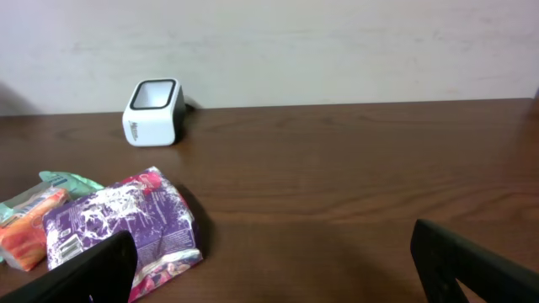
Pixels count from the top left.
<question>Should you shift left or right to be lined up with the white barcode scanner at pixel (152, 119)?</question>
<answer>left</answer>
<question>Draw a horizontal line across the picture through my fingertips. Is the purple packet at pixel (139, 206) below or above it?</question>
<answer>above</answer>
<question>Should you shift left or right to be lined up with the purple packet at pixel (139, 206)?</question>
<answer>left</answer>
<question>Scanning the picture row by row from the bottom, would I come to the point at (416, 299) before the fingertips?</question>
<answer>yes</answer>
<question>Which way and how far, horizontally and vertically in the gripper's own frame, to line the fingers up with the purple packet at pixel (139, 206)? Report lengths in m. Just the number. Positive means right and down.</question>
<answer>-0.121, 0.083</answer>
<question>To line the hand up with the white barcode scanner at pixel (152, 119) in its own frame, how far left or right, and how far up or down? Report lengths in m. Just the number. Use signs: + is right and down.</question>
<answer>-0.188, 0.066</answer>
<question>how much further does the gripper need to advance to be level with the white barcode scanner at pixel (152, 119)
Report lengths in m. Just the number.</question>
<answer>0.351</answer>
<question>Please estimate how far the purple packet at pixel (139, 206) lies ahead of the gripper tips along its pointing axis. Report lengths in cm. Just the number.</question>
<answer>13.8</answer>
